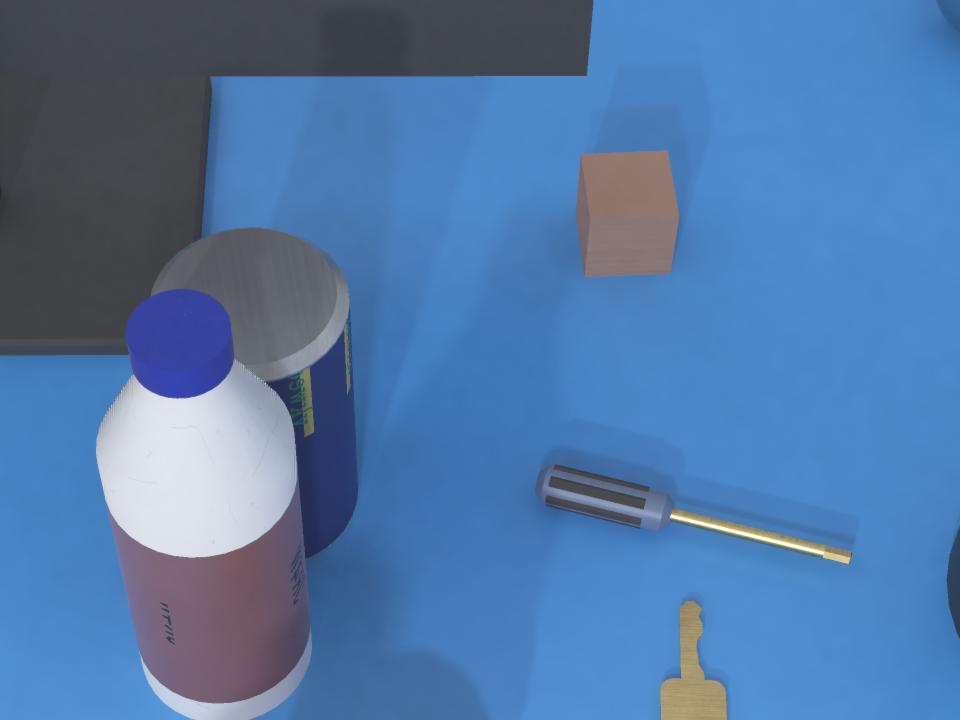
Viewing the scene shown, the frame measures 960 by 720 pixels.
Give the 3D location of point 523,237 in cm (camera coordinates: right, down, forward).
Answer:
(1.8, -5.1, 85.5)

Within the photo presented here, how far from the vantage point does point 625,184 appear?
826 millimetres

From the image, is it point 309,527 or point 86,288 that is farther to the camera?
point 86,288

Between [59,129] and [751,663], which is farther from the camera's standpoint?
[59,129]

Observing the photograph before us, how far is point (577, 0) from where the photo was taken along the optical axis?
0.776m

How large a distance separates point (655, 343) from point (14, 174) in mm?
275

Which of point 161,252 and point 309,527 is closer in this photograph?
point 309,527

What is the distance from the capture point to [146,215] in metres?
0.844

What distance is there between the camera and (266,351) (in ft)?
2.175

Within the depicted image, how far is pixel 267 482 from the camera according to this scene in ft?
2.037

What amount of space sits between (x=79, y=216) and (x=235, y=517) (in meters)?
0.265

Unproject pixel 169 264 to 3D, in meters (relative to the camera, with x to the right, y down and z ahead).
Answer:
(-0.104, -0.032, 0.686)

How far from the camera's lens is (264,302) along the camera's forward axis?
2.215ft

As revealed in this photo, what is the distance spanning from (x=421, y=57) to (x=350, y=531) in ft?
0.609

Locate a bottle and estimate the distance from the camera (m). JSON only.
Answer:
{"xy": [206, 515], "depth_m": 0.614}

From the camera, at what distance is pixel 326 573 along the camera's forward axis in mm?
755

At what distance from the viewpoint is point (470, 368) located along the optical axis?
2.668ft

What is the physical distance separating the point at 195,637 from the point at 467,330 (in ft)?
0.674
